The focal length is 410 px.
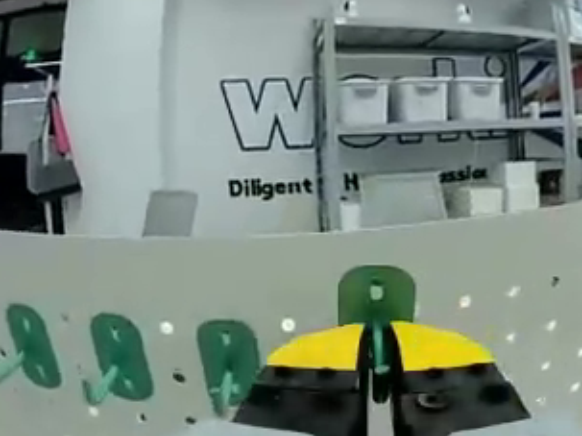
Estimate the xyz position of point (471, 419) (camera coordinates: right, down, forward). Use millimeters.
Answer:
(29, 38, 61)

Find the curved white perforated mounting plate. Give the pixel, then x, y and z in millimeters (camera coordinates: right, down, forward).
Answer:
(550, 298), at (125, 47, 170)

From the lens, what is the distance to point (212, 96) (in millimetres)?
2521

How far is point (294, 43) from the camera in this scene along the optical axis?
2488 mm

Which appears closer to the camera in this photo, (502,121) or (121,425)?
(121,425)

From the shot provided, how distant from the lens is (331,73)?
1867mm

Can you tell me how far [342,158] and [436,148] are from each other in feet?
2.177

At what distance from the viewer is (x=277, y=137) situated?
8.450 ft

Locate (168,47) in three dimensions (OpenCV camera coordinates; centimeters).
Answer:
(-82.8, -104.0, 236.2)

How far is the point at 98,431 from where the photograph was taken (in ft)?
0.575

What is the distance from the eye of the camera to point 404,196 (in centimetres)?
208.7

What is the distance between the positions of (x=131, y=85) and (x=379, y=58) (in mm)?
1625

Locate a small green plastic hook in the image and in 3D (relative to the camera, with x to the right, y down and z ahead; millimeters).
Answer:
[375,298], at (26, 26, 125)

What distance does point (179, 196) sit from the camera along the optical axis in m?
2.188

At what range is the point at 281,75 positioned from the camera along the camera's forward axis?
8.254 ft

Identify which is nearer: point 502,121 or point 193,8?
point 502,121

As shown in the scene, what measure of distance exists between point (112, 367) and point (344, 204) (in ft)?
6.410

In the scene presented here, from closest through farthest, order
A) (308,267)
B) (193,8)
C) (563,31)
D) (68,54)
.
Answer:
(308,267) < (563,31) < (68,54) < (193,8)

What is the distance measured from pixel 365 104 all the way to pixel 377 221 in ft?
2.007
